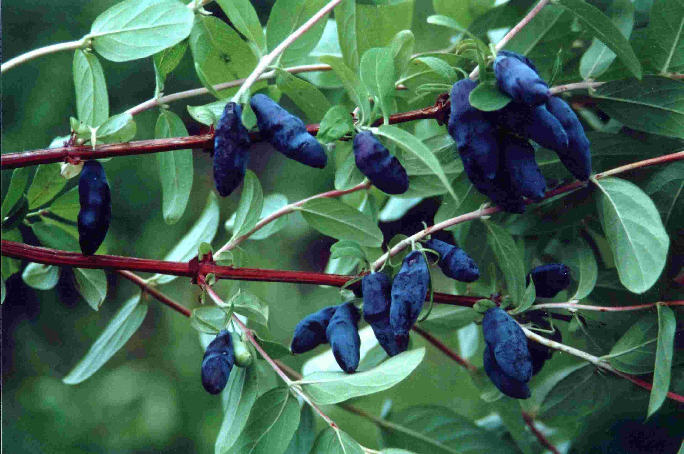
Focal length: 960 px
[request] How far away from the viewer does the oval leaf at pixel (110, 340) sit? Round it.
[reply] 0.28 m
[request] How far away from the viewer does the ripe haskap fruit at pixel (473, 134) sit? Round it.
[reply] 0.21 m
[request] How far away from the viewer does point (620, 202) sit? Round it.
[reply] 0.23 m
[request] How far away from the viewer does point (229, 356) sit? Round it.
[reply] 0.22 m
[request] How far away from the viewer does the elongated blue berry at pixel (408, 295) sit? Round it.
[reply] 0.22 m
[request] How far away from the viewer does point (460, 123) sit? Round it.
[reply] 0.21 m
